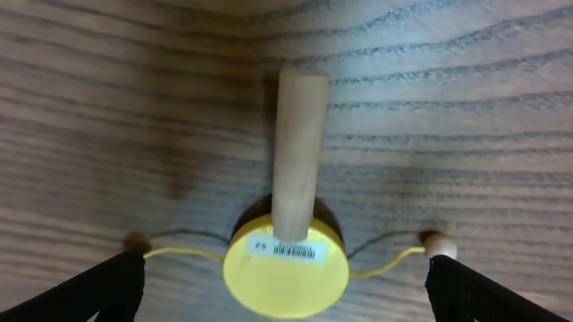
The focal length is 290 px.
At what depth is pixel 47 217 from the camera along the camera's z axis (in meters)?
0.120

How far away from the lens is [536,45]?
93mm

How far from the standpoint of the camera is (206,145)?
0.352 ft

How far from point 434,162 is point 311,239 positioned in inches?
2.12

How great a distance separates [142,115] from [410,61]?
95mm

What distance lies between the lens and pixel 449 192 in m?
0.111

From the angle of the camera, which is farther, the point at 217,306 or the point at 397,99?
the point at 217,306

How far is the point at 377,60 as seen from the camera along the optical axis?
0.096 metres

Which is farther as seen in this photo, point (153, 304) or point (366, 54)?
point (153, 304)

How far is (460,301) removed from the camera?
0.078m

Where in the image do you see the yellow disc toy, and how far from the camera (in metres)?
[286,267], 0.113 metres

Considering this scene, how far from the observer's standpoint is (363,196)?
0.113 m

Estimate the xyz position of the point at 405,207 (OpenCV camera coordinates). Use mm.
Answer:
(46, 18, 114)

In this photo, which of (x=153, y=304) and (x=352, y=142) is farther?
(x=153, y=304)

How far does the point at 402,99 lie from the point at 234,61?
0.059m

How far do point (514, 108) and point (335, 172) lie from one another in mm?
66

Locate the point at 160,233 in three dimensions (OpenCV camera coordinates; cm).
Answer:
(-5.3, 3.0, 12.1)

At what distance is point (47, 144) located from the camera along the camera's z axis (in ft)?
0.357
